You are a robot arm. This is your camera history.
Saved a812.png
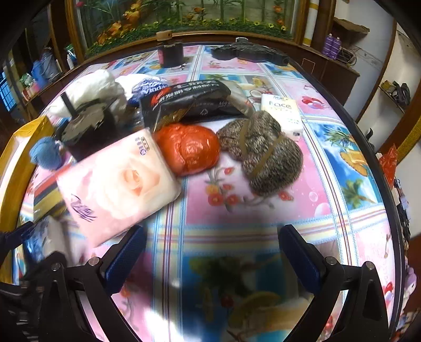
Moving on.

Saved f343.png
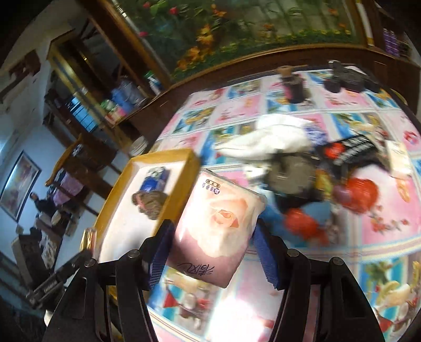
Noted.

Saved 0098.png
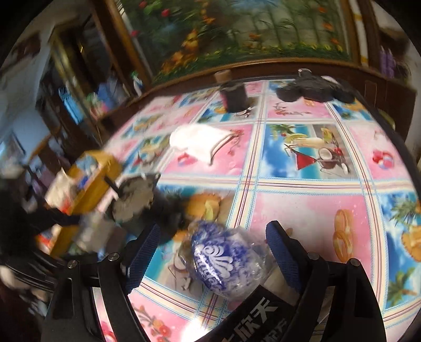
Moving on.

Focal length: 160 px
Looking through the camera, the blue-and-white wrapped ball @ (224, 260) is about 10.9 centimetres away.
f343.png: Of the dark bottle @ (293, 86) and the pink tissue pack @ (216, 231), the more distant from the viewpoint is the dark bottle.
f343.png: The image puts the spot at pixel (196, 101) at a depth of 61.5 centimetres.
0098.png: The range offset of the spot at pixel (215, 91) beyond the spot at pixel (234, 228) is 33.3 centimetres.
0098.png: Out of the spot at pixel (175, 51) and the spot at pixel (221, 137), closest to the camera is the spot at pixel (221, 137).
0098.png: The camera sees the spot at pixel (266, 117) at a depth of 29.3 centimetres.
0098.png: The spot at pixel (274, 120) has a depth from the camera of 27.8 centimetres.
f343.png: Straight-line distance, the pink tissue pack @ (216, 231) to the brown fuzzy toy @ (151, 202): 22.7 centimetres.
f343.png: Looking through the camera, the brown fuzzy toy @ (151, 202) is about 29.2 centimetres away.
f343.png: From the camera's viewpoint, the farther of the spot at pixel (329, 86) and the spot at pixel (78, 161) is the spot at pixel (78, 161).
